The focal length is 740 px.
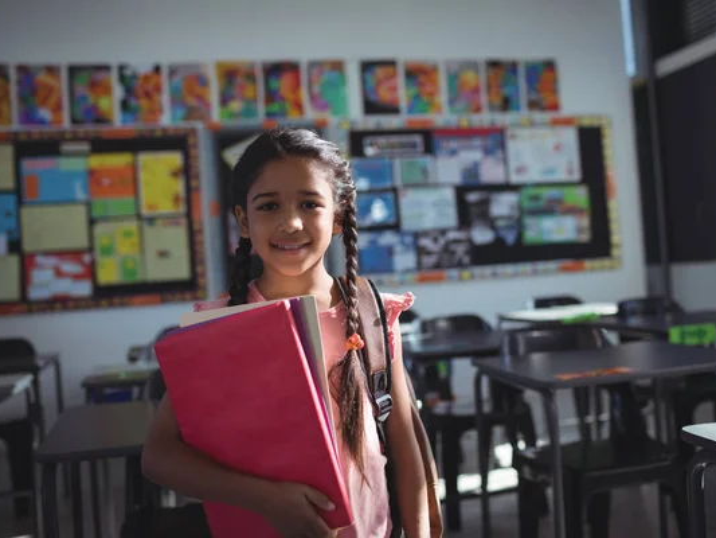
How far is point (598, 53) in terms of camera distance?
18.8ft

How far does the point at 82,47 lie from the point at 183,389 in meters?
4.76

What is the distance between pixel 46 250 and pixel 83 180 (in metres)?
0.52

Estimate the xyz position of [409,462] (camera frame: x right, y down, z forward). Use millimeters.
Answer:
(74, 281, 1078)

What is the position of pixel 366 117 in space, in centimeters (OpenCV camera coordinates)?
(6, -108, 528)

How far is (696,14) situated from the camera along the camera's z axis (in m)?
5.47

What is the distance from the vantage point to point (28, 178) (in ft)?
15.9

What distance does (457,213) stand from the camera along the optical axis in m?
5.39

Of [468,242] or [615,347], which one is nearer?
[615,347]

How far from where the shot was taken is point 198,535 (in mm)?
1500

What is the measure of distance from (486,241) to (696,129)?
1.75 meters

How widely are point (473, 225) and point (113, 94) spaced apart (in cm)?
266

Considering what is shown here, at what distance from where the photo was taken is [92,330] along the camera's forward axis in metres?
4.90

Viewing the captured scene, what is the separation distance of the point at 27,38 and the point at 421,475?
15.8ft

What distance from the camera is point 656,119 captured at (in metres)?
5.79

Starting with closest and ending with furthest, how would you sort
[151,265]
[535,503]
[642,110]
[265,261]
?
1. [265,261]
2. [535,503]
3. [151,265]
4. [642,110]

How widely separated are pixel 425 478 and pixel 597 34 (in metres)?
5.40

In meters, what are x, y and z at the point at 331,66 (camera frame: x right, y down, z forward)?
(-0.19, -1.44, 5.27)

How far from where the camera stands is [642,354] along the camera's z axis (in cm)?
227

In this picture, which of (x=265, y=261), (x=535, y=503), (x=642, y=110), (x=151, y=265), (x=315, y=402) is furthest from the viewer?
(x=642, y=110)

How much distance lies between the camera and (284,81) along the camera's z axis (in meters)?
5.20

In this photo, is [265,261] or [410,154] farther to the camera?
[410,154]

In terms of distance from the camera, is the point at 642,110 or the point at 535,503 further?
the point at 642,110
